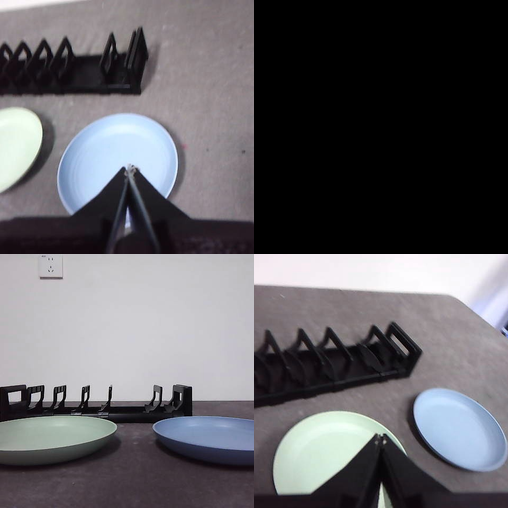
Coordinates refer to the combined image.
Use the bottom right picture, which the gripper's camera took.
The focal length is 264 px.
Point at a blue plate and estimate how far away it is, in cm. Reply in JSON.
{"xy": [460, 427], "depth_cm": 55.2}
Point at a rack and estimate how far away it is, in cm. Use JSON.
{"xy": [303, 369], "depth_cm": 48.8}
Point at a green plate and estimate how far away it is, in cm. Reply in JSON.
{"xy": [323, 450], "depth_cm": 41.1}
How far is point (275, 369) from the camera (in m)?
0.48
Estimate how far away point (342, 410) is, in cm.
48.6
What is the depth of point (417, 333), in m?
0.79
